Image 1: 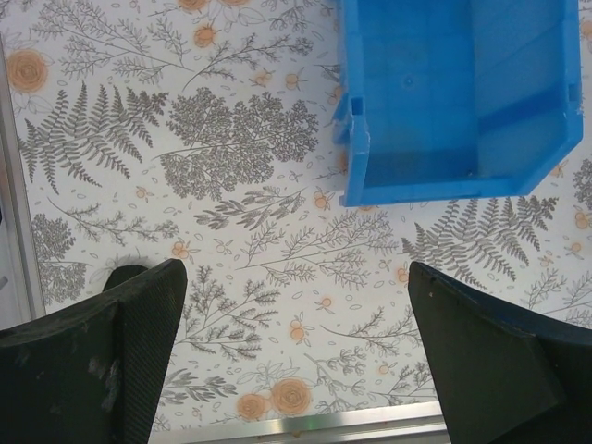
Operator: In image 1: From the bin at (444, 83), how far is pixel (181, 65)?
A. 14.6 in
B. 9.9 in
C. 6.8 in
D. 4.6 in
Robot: B
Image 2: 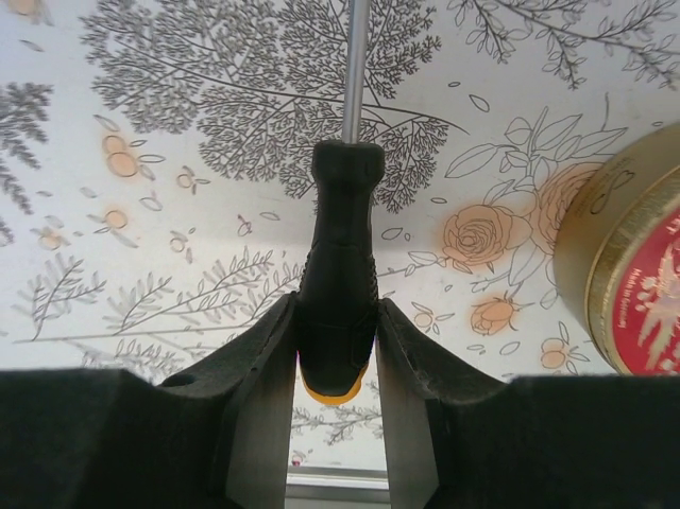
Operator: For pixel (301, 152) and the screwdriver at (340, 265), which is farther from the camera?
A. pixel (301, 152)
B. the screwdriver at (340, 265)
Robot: A
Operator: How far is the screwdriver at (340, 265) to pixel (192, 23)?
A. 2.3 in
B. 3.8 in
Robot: B
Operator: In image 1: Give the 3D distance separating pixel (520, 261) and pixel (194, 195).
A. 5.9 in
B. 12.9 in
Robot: B
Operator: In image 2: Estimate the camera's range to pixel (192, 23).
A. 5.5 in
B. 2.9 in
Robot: A
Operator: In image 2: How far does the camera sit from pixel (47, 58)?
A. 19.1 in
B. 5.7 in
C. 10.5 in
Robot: B
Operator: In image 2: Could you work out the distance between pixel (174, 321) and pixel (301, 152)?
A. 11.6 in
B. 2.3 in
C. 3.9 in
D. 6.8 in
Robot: C
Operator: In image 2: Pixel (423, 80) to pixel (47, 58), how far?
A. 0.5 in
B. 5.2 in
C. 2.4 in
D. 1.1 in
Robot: B
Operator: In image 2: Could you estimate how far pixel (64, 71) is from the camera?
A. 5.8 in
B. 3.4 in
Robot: A
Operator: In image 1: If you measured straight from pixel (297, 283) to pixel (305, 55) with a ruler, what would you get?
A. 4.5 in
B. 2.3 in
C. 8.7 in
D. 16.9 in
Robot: C
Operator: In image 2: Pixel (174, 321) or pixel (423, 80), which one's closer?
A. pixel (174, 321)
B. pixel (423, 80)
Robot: B
